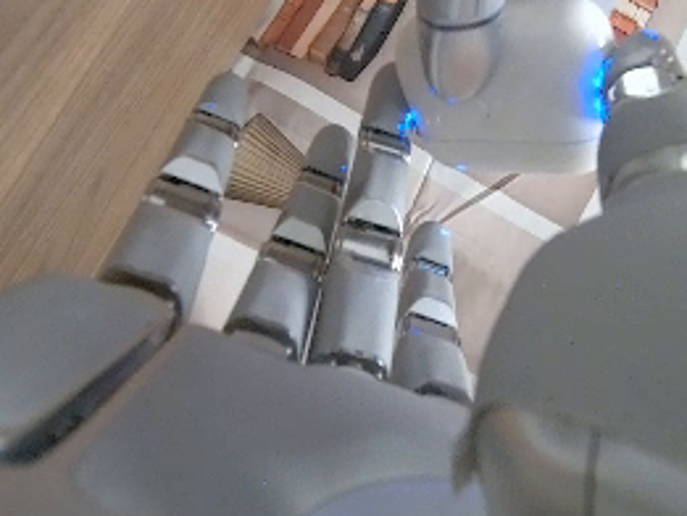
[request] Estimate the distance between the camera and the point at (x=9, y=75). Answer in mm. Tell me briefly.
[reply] Estimated at 345 millimeters.
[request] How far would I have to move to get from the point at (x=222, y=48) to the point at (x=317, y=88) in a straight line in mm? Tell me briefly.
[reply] About 88 millimeters apart.
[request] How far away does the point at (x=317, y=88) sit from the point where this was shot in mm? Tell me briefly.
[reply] I'd estimate 538 millimeters.
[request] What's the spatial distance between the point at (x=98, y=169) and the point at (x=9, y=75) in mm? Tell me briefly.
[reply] About 127 millimeters apart.
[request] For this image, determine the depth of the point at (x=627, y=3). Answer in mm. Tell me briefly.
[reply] It's 507 millimeters away.
